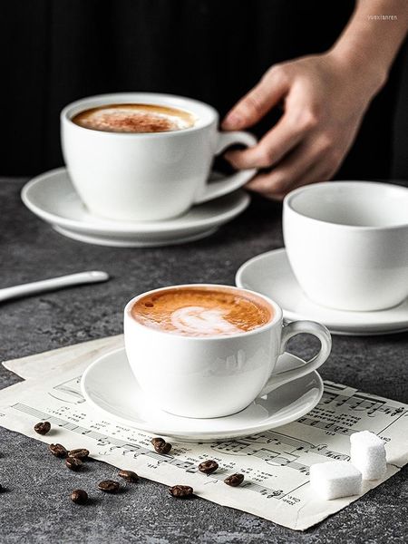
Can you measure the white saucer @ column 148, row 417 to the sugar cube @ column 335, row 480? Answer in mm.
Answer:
About 126 millimetres.
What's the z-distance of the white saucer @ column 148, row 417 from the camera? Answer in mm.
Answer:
About 901 millimetres.
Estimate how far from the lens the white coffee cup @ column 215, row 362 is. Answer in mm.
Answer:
About 886 millimetres.
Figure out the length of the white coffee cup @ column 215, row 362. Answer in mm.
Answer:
About 114 millimetres.
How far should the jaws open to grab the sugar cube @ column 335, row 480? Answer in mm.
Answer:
About 20 millimetres.
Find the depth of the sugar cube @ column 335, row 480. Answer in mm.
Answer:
About 833 millimetres.
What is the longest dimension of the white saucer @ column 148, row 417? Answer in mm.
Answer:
About 133 millimetres.
